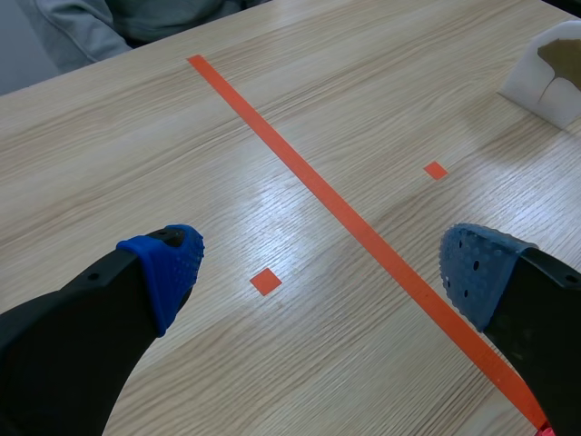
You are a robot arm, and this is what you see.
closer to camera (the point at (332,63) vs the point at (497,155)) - the point at (497,155)
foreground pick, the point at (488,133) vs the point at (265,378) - the point at (265,378)
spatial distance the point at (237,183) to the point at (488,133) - 29.2 centimeters
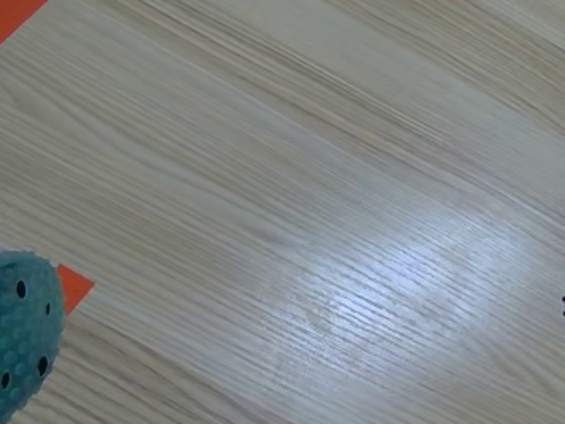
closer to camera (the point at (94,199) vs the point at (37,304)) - the point at (37,304)
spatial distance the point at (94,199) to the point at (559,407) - 27.0 centimeters
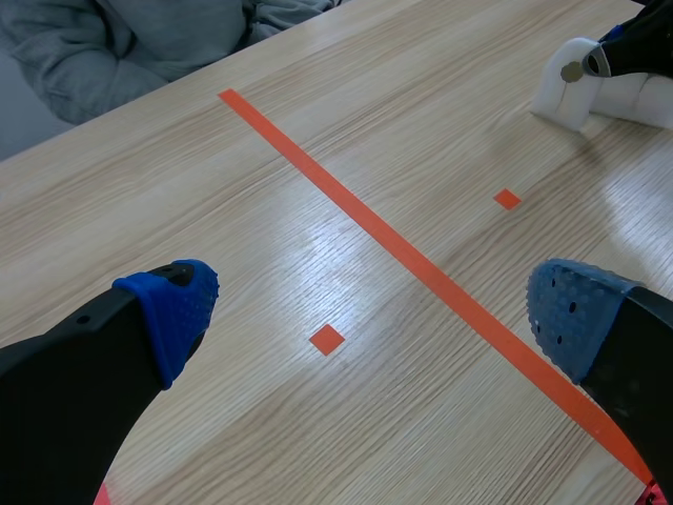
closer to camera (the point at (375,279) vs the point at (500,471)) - the point at (500,471)
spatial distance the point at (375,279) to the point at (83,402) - 28.4 centimeters
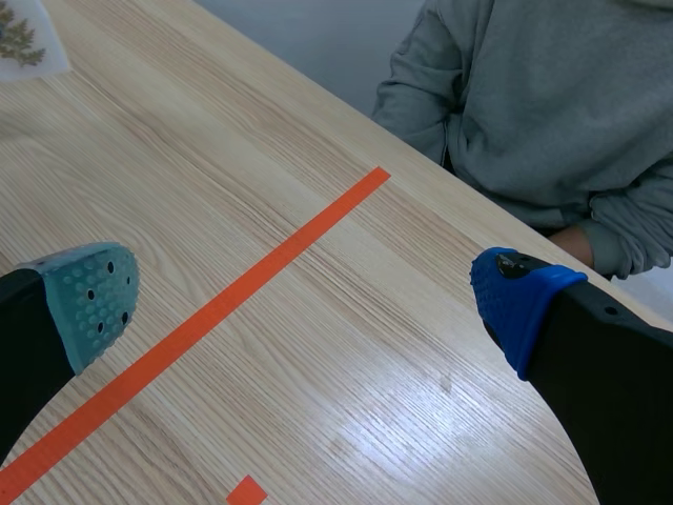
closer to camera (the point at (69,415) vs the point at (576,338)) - the point at (576,338)
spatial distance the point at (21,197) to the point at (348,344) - 32.0 centimeters
